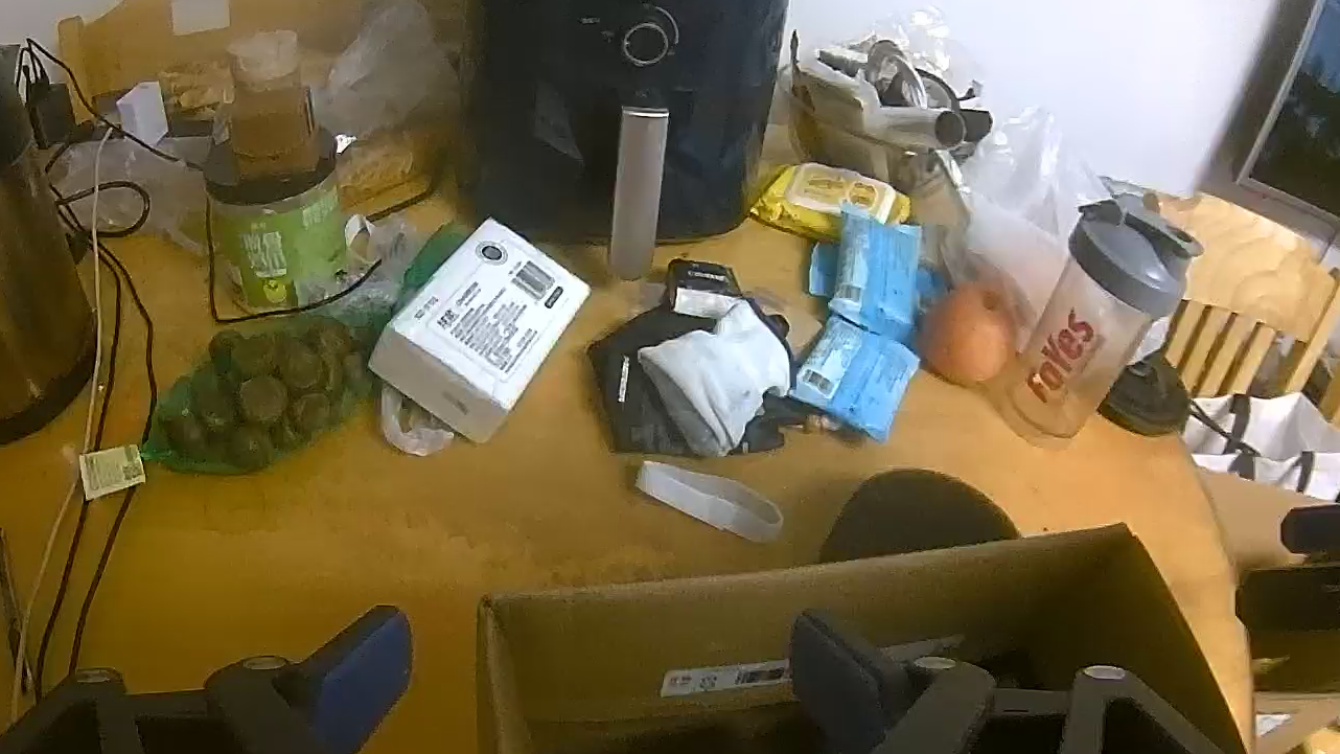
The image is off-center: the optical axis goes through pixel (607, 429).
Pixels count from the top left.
so where's the shaker bottle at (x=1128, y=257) relative to the camera? x, y, z please, in centimetres, axes x right, y down, z forward. (32.7, -11.2, 39.2)
